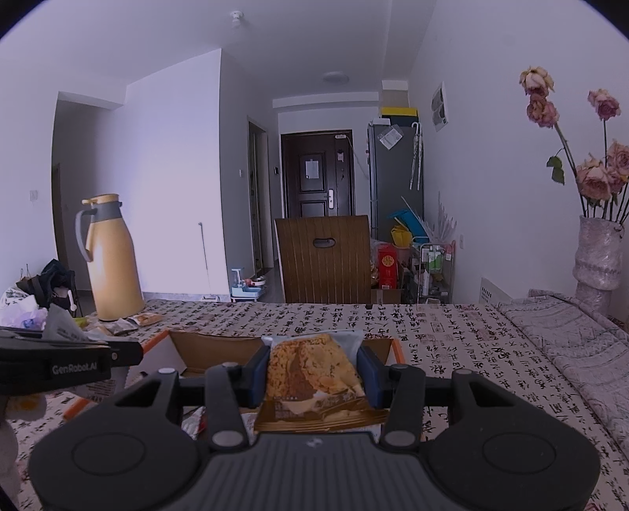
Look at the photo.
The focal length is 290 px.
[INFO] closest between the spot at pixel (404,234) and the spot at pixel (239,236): The spot at pixel (404,234).
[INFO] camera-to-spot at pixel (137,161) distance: 2.59 m.
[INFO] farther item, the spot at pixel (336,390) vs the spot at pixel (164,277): The spot at pixel (164,277).
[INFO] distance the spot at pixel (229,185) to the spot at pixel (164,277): 1.23 m.
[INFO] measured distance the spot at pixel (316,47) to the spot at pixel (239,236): 2.30 m.
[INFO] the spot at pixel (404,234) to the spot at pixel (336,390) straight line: 2.58 m.
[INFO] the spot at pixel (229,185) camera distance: 2.79 m.
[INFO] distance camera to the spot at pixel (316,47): 2.36 m.
